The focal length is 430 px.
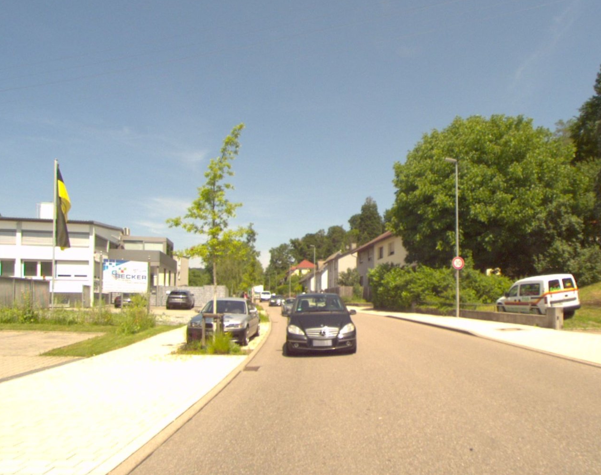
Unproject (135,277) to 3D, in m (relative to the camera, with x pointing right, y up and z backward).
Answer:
(-7.74, -2.06, -21.79)

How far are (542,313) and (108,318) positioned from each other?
663 inches

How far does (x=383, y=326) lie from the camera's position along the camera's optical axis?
1909 cm

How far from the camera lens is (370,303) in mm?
39980

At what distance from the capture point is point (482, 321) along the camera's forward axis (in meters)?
18.4

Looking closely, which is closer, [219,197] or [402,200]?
[219,197]

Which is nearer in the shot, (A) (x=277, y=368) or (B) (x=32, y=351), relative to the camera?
(A) (x=277, y=368)

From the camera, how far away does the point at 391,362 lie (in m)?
9.62

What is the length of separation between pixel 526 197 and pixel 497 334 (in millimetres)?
15329

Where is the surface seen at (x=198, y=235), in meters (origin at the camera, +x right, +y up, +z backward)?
(-2.48, -0.02, -11.44)

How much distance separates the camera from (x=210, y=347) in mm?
10989

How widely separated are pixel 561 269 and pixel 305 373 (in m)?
24.5

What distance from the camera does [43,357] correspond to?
10622 mm

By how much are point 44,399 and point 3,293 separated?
1927 cm

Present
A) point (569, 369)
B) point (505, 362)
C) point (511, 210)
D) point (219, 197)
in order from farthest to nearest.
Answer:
point (511, 210), point (219, 197), point (505, 362), point (569, 369)

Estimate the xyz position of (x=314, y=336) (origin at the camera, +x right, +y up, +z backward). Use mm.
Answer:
(412, -2413, -10308)

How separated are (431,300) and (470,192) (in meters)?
7.49

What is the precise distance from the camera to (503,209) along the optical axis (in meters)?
25.7

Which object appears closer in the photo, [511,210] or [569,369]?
[569,369]

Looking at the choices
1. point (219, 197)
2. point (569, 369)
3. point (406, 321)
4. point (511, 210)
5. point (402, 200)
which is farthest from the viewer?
point (402, 200)

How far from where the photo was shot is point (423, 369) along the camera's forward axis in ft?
28.2

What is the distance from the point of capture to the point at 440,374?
8094 millimetres

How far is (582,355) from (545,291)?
23.8 feet
